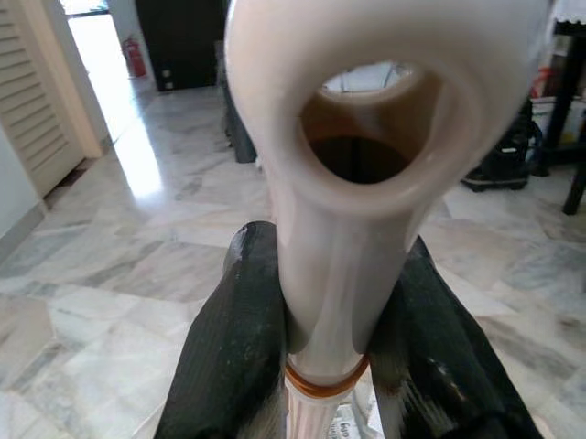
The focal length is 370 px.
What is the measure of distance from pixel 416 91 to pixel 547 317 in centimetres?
120.9

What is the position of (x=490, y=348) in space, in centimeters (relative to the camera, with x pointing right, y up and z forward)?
(3.1, -2.1, 5.9)

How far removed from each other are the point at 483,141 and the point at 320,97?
27 millimetres

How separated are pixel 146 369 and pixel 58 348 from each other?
29.8 centimetres

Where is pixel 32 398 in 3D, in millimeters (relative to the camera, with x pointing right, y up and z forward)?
(-665, -455, 943)

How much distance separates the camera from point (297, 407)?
112 mm

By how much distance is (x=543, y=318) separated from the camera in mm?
1026

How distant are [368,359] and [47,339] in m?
1.303

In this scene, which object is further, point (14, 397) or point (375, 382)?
point (14, 397)

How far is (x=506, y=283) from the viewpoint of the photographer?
1.146 metres

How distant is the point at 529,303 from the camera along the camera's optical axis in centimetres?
107.2

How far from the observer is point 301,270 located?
6.1 cm

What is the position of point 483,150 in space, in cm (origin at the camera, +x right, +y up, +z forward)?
(3.1, 1.1, 6.1)

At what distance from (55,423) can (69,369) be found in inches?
5.97

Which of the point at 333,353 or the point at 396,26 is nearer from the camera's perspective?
the point at 396,26

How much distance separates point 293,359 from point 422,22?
0.069m

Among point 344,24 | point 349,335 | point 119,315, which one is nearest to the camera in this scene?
point 344,24

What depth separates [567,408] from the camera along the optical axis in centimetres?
83.5

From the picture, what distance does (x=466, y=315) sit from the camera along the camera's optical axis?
0.063 m

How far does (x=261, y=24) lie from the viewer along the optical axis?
0.171ft

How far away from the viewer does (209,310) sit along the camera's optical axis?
0.066 metres

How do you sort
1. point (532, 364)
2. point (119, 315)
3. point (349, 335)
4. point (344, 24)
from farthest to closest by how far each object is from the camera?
1. point (119, 315)
2. point (532, 364)
3. point (349, 335)
4. point (344, 24)

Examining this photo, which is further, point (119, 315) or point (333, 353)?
point (119, 315)
